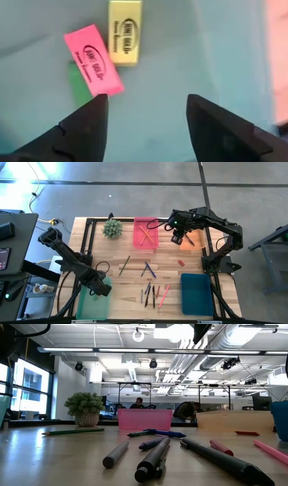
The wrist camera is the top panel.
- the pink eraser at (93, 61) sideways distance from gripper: Left: 3.4 cm
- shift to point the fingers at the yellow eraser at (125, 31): Left: 1.3 cm, up: 2.0 cm
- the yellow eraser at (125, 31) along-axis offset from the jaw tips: 6.2 cm
